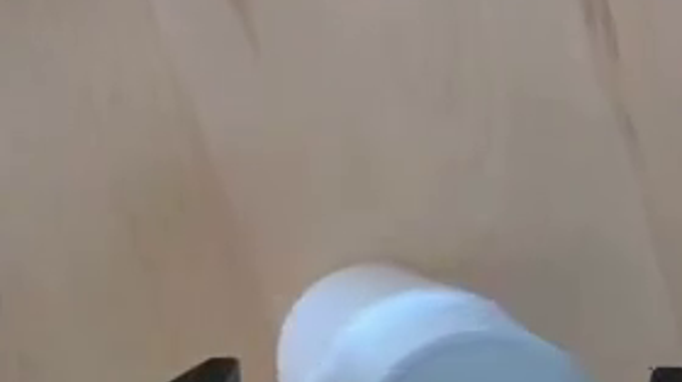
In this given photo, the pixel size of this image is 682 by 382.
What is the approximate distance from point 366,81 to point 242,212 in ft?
0.132

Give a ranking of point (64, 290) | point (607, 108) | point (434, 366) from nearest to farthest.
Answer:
point (434, 366) → point (64, 290) → point (607, 108)

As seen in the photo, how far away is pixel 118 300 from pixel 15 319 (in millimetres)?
21

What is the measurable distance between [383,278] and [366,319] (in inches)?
1.43

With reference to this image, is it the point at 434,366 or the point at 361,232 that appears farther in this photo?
the point at 361,232

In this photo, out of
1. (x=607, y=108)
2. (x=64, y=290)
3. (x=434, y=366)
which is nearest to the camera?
(x=434, y=366)

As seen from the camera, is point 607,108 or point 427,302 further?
point 607,108

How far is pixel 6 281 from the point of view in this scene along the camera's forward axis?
0.165 m

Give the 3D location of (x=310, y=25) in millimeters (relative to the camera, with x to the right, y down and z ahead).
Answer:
(-6, -36, 177)

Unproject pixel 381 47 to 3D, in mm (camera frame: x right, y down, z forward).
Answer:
(9, -32, 180)

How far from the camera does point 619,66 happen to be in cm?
19.0

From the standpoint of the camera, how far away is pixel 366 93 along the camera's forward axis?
0.179 m

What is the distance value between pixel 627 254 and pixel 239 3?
10.8cm

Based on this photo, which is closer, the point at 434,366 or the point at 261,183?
the point at 434,366

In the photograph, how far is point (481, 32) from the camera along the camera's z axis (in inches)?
7.24

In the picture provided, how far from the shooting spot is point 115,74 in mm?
169

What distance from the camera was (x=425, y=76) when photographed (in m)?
0.181

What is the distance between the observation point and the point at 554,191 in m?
0.187

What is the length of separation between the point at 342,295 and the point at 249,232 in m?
0.033

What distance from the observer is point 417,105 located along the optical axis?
18.1 cm

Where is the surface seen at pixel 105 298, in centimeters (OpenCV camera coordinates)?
(-5.0, 2.3, 16.9)

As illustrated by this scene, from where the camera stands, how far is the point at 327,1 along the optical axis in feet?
0.583

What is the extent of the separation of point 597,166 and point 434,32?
0.051 meters
